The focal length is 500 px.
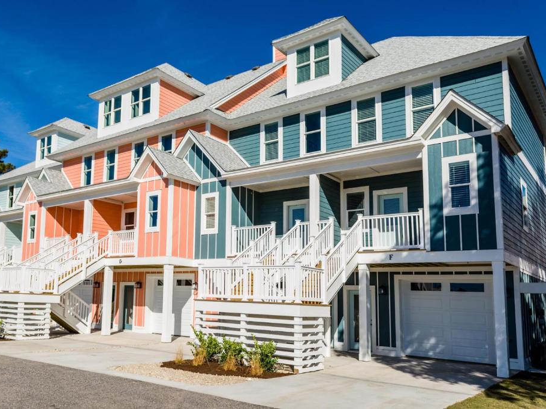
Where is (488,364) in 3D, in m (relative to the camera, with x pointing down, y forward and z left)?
(4.72, 14.58, -6.35)

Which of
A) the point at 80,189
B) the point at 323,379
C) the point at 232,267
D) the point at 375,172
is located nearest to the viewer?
the point at 323,379

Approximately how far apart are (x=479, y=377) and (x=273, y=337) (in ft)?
16.8

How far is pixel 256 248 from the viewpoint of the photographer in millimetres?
17072

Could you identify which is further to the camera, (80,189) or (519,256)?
(80,189)

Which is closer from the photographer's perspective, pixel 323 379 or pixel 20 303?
pixel 323 379

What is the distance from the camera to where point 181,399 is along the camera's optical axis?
871cm

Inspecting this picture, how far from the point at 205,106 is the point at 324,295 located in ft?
39.8

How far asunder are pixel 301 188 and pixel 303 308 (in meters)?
7.56

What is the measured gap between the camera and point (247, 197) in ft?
63.8

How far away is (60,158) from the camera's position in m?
27.5

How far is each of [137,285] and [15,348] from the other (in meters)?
7.35

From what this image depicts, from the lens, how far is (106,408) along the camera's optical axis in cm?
803

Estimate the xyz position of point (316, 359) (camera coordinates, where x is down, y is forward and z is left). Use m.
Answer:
(3.94, 12.58, -1.11)

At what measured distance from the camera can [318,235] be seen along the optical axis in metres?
14.7

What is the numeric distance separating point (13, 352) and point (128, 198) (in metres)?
10.1

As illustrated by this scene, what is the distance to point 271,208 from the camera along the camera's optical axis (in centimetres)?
1966

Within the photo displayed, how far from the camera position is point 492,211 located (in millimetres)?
12952

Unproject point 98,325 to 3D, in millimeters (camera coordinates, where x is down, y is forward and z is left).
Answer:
(6009, 24779, 8653)

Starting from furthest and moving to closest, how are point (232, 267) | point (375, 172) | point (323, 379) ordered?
1. point (375, 172)
2. point (232, 267)
3. point (323, 379)

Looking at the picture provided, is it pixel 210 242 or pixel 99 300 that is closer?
pixel 210 242

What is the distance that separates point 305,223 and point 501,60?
7774 mm

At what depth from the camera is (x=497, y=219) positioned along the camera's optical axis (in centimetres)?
1283
